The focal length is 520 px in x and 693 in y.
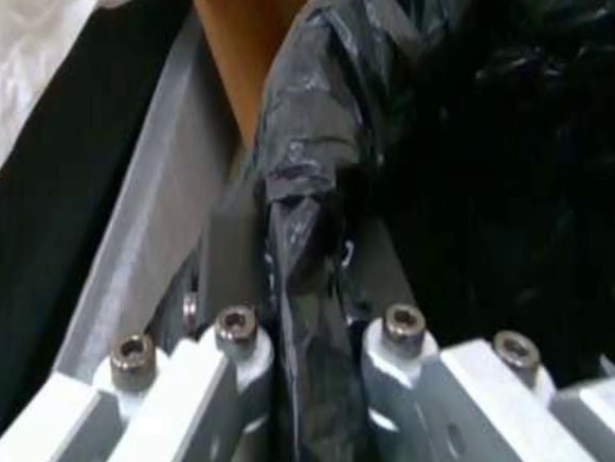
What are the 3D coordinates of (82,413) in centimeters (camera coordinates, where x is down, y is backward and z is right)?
(2.2, -7.8, -3.5)

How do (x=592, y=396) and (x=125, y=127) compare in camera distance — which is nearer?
(x=592, y=396)

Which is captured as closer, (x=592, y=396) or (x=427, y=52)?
(x=592, y=396)

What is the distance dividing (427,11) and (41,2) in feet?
1.292

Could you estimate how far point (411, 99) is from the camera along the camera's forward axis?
0.143 m

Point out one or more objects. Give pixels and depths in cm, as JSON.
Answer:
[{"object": "trash bin", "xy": [536, 121], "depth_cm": 18.8}]

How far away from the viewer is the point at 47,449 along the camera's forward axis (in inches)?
2.82

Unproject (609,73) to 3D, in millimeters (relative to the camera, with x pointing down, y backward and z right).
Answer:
(-39, -182, 99)

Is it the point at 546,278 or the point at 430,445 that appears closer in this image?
the point at 430,445

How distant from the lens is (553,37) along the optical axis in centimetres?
17.4

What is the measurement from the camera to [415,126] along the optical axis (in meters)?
0.154

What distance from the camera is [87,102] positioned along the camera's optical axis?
535 millimetres

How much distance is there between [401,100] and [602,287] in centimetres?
12.1

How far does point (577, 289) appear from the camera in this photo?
21.3 centimetres

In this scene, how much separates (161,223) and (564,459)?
1.687ft

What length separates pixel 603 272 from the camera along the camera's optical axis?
21.2 centimetres

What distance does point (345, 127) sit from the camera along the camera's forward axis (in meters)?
0.125

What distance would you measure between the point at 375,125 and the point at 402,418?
2.33 inches
